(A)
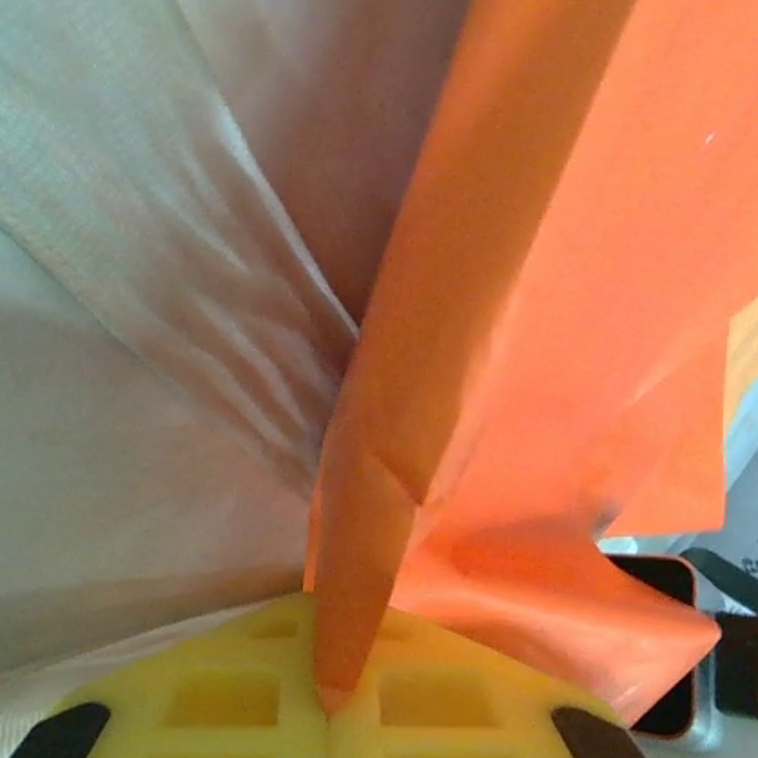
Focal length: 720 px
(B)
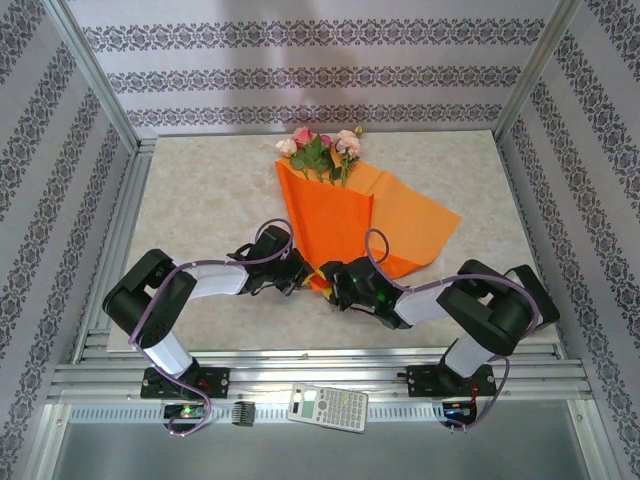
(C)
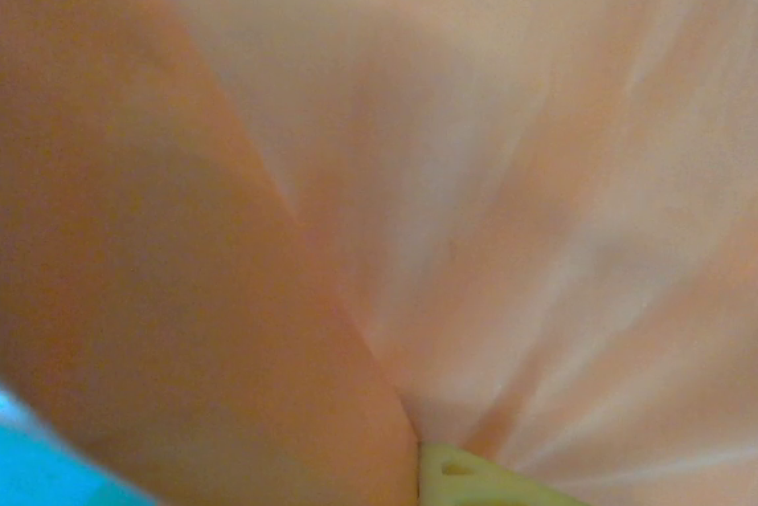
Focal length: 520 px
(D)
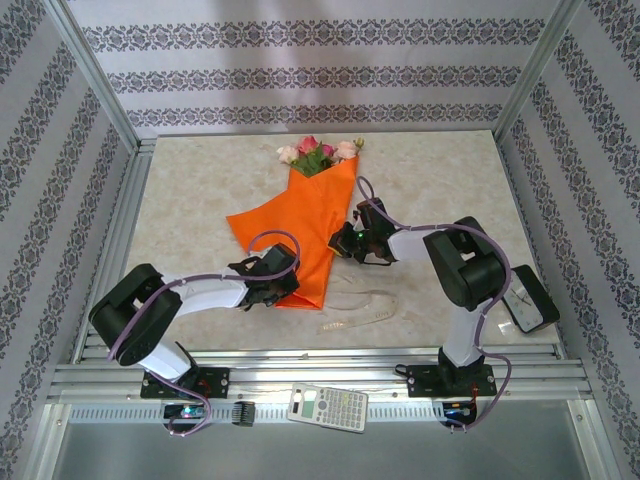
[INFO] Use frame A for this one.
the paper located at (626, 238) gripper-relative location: 0.06 m right; 0.03 m up; 0.08 m forward
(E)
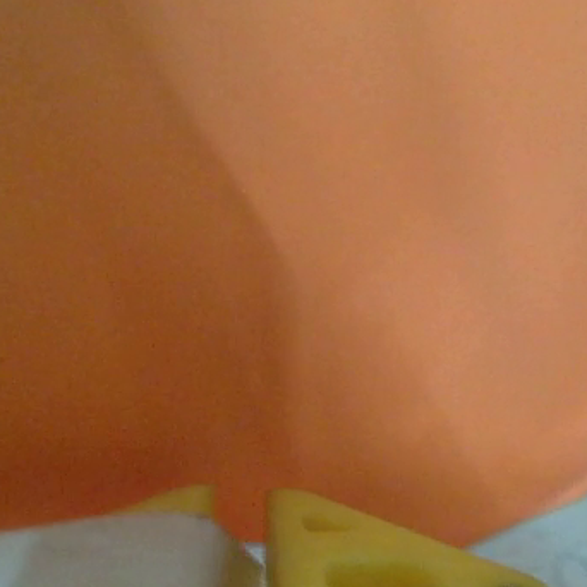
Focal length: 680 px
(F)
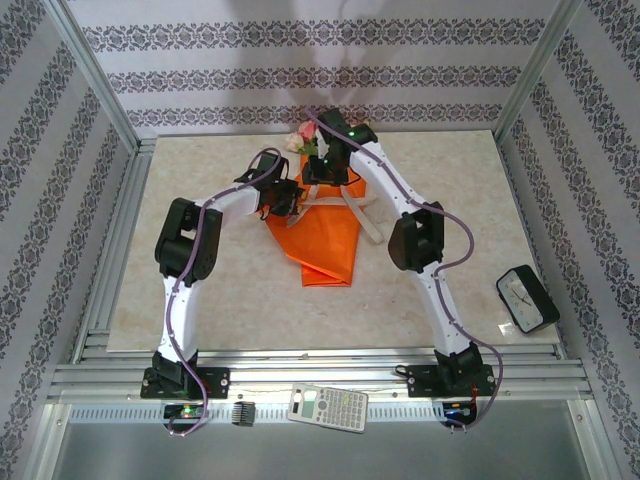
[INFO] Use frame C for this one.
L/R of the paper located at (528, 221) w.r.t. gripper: right
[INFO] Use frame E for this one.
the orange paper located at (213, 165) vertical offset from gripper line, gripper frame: 0.05 m up
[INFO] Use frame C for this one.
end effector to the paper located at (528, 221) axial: 0.02 m
